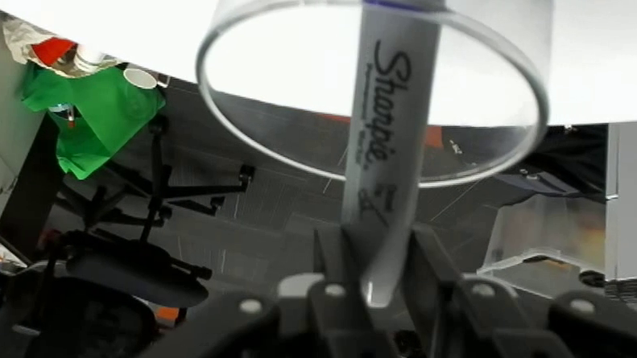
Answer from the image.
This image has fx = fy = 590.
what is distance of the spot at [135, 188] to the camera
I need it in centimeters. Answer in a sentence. The distance from the camera to the spot at [135, 188] is 238 centimeters.
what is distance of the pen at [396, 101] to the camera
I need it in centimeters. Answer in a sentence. The image puts the pen at [396, 101] at a depth of 14 centimeters.
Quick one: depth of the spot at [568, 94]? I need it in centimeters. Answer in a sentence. The distance between the lens and the spot at [568, 94] is 27 centimeters.
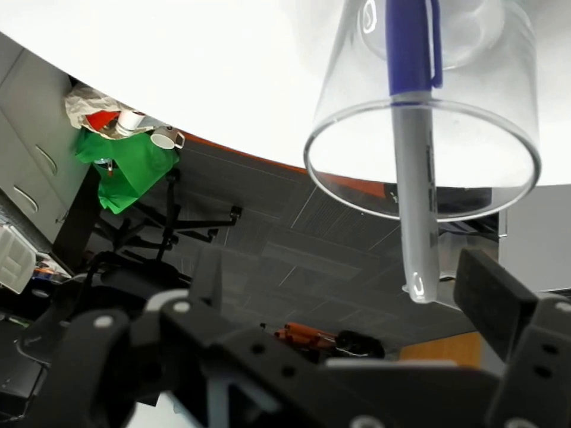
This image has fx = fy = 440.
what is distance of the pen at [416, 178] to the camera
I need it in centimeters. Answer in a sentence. The distance from the camera to the pen at [416, 178] is 17 centimeters.
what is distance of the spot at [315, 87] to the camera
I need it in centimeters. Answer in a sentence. The image puts the spot at [315, 87] at a depth of 26 centimeters.
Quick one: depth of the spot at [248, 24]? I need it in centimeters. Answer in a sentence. The distance between the lens and the spot at [248, 24] is 22 centimeters.
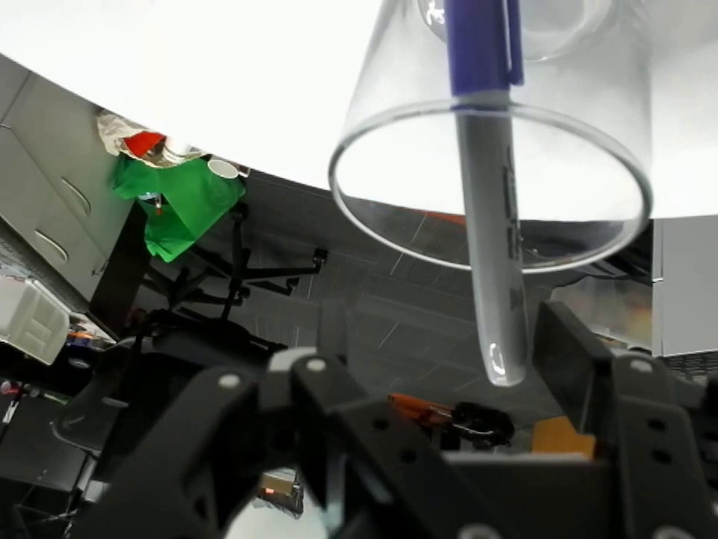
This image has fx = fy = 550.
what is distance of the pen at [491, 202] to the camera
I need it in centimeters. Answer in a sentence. The distance from the camera to the pen at [491, 202] is 14 centimeters.
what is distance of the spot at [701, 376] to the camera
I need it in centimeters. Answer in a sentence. The image puts the spot at [701, 376] at a depth of 94 centimeters.
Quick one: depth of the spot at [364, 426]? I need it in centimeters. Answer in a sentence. The distance between the lens and the spot at [364, 426] is 9 centimeters.
